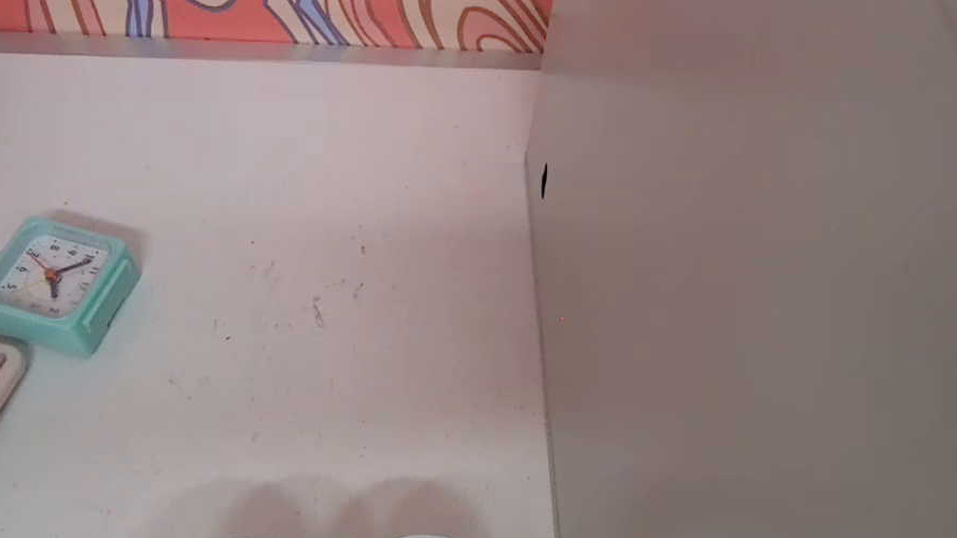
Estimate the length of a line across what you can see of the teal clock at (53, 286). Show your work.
Physical size ≈ 6.8 cm
Opposite edges: (37, 343), (71, 226)
Apparent size = √((71 - 37)² + (343 - 226)²) = 122 px
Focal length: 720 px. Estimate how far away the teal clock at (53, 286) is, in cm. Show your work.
Distance = focal length · physical size / apparent size = 720 · 6.8 / 122 = 40.1 cm
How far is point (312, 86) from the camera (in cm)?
54.4
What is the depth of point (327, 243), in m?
0.474
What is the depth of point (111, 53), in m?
0.543
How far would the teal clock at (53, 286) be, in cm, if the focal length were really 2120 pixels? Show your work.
Distance = focal length · physical size / apparent size = 2120 · 6.8 / 122 = 118.2 cm
